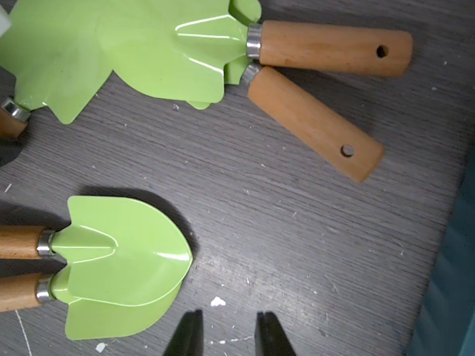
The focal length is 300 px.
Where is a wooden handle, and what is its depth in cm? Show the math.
Position in the image: (327, 133)
Edges: (252, 80), (374, 167)
Size in the image = sqrt((374 - 252)^2 + (167 - 80)^2) = 150 px
True size: about 7.8 cm
Depth = focal length * true size / size in the image = 300 * 7.8 / 150 = 15.6 cm
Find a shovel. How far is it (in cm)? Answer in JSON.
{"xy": [122, 246], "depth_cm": 22.0}
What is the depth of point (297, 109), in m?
0.165
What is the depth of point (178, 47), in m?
0.185
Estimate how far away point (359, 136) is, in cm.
15.4
